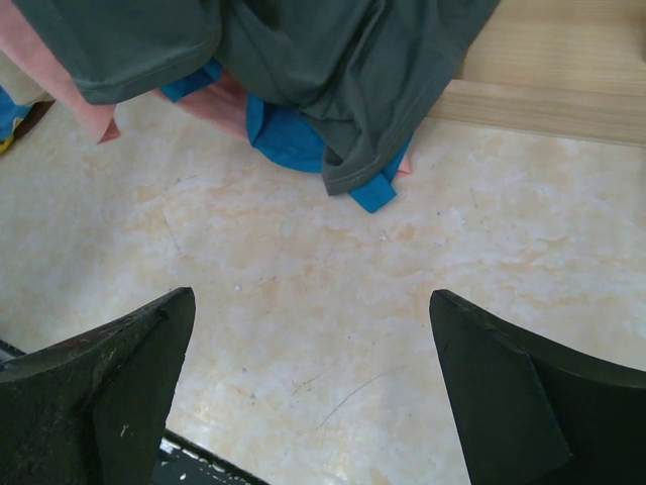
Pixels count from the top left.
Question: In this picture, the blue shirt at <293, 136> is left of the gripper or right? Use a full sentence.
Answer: To bring the tool in line with the blue shirt at <293, 136>, nudge it left.

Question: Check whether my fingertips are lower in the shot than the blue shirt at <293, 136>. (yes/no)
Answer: Yes.

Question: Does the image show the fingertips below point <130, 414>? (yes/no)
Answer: No.

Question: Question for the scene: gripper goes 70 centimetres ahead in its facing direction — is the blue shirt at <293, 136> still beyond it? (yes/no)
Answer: no

